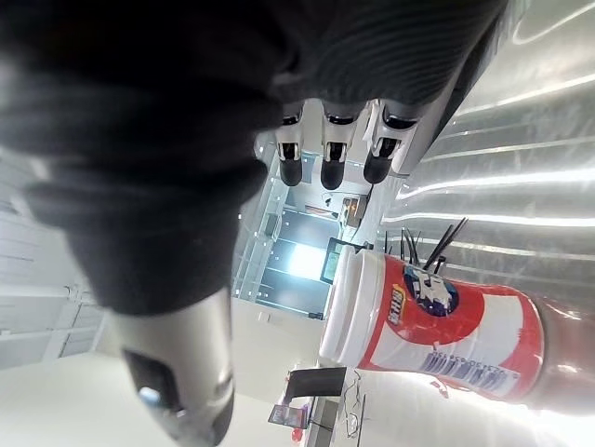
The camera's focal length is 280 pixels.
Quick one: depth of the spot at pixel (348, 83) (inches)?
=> 3.0 inches
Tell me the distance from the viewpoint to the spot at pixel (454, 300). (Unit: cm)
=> 11.9 centimeters
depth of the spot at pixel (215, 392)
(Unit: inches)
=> 2.9 inches
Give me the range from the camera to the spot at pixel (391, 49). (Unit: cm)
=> 6.6 centimeters
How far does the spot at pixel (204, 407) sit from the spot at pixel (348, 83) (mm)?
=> 93 millimeters
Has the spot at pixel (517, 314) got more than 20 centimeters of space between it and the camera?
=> Nope
